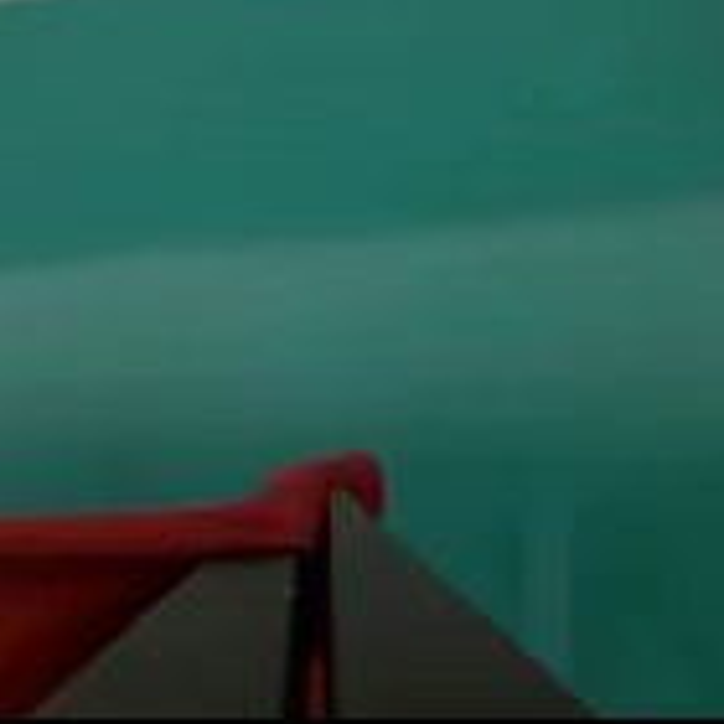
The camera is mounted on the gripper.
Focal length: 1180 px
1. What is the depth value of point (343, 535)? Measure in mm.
151 millimeters
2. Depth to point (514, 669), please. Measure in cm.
11.7 centimeters
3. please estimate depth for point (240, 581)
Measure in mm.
134 millimeters
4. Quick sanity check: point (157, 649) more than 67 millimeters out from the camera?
yes
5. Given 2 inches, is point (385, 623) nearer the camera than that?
no
